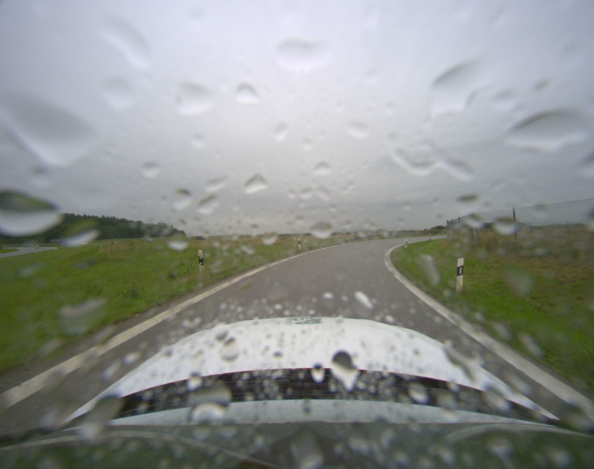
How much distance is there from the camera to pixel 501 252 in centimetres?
884

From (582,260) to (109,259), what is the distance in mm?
17938

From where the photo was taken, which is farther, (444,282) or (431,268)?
(431,268)

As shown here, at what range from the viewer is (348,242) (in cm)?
2557

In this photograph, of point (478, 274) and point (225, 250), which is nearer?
point (478, 274)

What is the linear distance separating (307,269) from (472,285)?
5.33m

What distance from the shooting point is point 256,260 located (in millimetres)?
11092

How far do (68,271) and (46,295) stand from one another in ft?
10.9

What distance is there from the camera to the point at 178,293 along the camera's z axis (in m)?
5.41

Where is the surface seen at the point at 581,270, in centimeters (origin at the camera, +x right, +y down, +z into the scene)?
(692, 90, 549)

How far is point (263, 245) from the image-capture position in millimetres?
21156

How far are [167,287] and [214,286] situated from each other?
1.18 metres

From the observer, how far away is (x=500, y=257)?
8407 millimetres

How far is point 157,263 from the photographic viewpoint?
10299 mm

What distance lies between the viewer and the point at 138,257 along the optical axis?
12.3 metres

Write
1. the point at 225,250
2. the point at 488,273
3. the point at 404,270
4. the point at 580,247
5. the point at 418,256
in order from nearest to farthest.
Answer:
the point at 580,247 < the point at 488,273 < the point at 404,270 < the point at 418,256 < the point at 225,250

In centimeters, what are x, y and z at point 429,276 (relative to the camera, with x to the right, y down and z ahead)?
(435, 146, 754)

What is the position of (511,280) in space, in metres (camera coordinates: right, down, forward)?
(5.95, 1.34, 6.30)

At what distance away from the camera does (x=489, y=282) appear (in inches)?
262

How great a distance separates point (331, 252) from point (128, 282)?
38.9 feet

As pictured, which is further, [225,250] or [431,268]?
[225,250]

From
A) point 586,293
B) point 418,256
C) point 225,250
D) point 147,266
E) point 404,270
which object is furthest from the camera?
point 225,250

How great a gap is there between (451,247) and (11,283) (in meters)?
19.5
